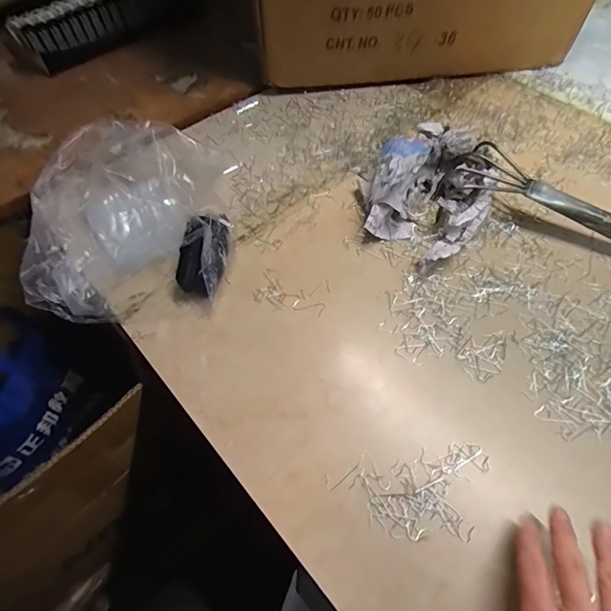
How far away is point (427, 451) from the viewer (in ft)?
1.205

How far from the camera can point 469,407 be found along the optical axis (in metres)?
0.390

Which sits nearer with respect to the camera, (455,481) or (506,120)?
(455,481)

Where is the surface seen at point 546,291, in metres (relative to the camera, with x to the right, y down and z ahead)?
(0.269, -0.016, 0.458)

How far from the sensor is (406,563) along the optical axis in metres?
0.321

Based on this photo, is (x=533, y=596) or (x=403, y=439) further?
(x=403, y=439)

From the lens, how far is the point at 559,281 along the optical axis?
0.464 meters

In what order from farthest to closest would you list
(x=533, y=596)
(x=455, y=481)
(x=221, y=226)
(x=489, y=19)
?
(x=489, y=19)
(x=221, y=226)
(x=455, y=481)
(x=533, y=596)

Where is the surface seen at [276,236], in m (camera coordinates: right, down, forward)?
(-0.037, -0.087, 0.517)

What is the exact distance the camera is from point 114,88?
0.752 metres

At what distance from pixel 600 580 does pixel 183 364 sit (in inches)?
14.78

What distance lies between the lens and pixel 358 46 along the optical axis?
2.063 ft

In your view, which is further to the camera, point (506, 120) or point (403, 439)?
point (506, 120)

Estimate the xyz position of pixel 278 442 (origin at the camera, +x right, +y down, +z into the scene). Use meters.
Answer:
(-0.024, 0.125, 0.375)

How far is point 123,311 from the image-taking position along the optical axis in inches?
18.16

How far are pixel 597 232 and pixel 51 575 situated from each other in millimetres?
840

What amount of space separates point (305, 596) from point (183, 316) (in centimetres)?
28.9

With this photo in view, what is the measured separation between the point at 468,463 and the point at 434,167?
0.369m

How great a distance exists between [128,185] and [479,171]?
452 mm

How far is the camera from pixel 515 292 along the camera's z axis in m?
0.460

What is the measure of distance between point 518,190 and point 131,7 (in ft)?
2.185

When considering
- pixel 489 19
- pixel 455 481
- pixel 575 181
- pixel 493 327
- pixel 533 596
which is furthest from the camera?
pixel 489 19

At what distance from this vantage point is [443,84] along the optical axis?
69.4 centimetres
